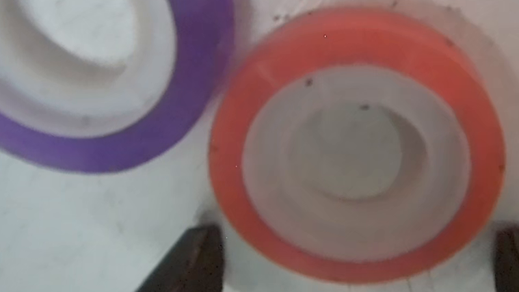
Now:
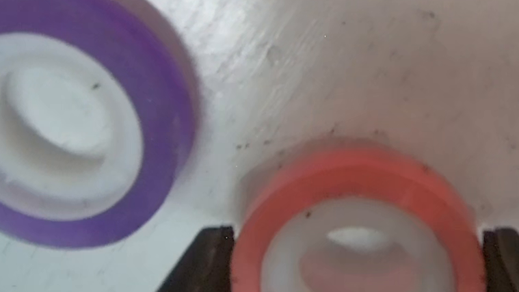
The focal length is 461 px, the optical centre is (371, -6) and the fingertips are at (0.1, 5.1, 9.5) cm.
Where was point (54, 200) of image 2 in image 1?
[50, 110]
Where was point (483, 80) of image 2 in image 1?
out of view
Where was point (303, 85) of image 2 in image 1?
out of view
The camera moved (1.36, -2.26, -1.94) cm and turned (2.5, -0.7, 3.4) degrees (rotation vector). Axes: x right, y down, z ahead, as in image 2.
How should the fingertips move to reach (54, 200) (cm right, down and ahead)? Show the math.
Match in image 1: (50, 110)
Lens distortion: small, but non-square pixels can throw off triangulation
Depth ≈ 10.2 cm
Right of the camera ≈ -7.0 cm
Down from the camera ≈ 4.3 cm
Offset = (right, down, depth) - fingertips = (-7.0, 4.3, 10.2) - (0.1, 5.1, 9.5) = (-7.1, -0.8, 0.7) cm
Would the fingertips close on that exact spot? no
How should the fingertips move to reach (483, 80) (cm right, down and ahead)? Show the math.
Match in image 1: out of view, so can't triangulate
Depth ≈ 9.5 cm
Right of the camera = (x - centre x) × depth / focal length = (483 - 371) × 9.5 / 461 = 2.3 cm
Down from the camera = (y - centre y) × depth / focal length = (80 - (-6)) × 9.5 / 461 = 1.8 cm
Offset = (right, down, depth) - fingertips = (2.3, 1.8, 9.5) - (0.1, 5.1, 9.5) = (2.2, -3.3, 0.0) cm
Would the fingertips close on that exact spot? no
